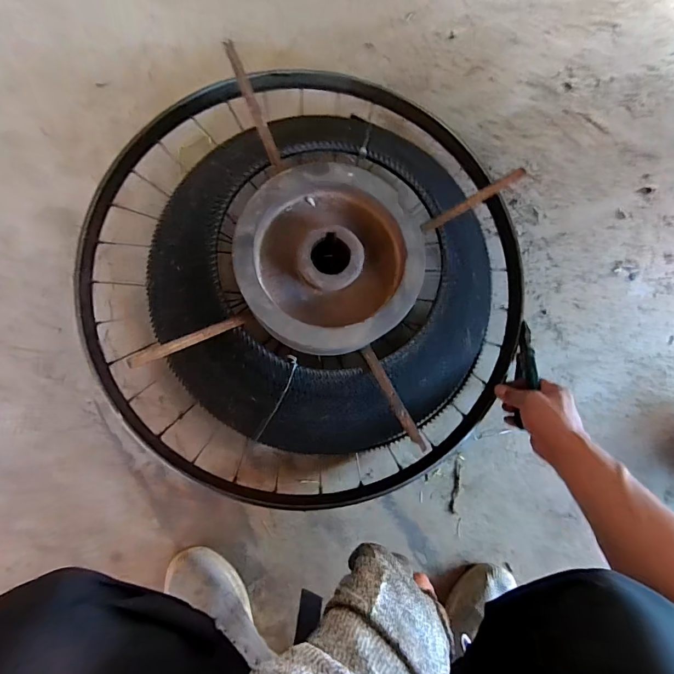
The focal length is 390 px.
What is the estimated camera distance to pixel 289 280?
42.2 centimetres

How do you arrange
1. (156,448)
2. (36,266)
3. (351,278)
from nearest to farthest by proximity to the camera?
1. (351,278)
2. (156,448)
3. (36,266)

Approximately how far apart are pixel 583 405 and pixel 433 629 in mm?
533

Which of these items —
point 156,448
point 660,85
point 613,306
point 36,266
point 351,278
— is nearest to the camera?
point 351,278

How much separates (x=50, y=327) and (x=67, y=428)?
15.3 cm

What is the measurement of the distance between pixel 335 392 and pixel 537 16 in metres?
0.796

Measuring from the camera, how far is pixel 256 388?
0.474 m

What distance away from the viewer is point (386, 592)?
252mm

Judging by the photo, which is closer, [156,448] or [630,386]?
[156,448]

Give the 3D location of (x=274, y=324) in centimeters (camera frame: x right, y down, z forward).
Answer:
(-6.2, -1.3, 38.3)

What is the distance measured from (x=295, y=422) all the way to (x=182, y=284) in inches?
8.62

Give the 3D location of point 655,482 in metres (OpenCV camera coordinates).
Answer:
(0.519, 0.237, 0.637)

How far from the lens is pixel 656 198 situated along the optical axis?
2.278 feet

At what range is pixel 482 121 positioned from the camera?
0.697 metres

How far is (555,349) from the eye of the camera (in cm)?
64.7

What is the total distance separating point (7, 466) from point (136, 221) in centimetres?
41.6

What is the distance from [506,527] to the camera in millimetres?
613

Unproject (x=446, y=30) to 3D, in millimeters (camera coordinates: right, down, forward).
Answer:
(194, -543, 693)

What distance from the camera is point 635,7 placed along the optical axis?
28.47 inches

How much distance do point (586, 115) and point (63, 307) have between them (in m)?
0.942

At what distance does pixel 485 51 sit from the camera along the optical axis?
707mm

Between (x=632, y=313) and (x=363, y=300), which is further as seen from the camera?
(x=632, y=313)

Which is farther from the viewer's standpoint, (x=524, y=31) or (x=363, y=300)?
(x=524, y=31)
